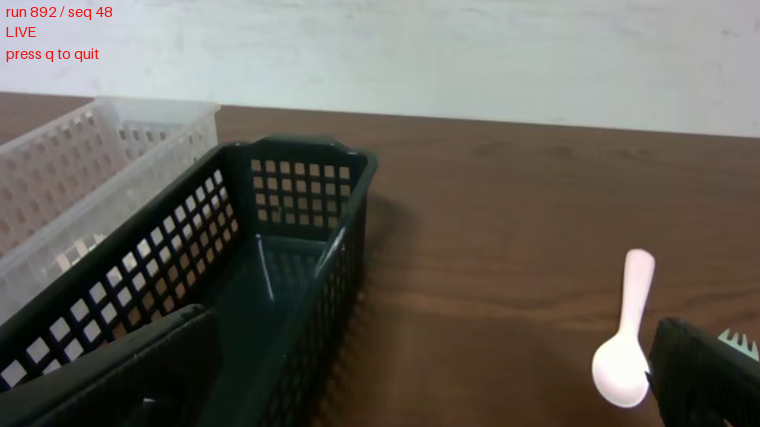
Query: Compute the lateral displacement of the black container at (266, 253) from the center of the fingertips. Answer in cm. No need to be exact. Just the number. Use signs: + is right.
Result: -13
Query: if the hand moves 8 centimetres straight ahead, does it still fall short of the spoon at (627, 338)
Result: Yes.
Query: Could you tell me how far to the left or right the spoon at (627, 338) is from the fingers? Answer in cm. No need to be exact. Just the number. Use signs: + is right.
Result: +13
